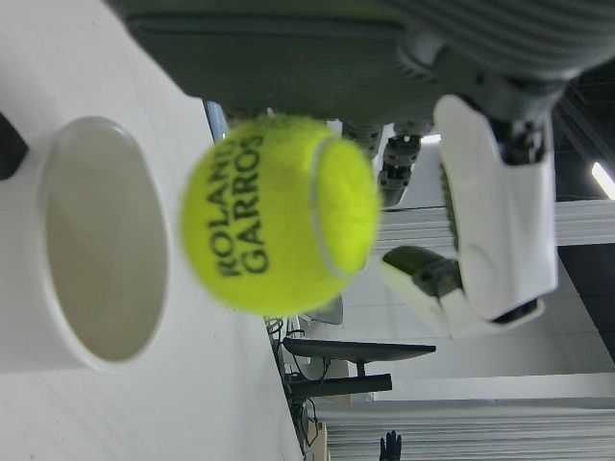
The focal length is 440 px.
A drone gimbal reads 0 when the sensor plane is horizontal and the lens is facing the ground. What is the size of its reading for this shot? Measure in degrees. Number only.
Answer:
84
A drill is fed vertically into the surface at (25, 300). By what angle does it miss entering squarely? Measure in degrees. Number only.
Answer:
84
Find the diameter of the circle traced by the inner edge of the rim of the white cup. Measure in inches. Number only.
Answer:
3.3
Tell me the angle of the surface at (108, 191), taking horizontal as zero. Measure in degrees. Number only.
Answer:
87
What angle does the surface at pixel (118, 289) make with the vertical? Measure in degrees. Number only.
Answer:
3
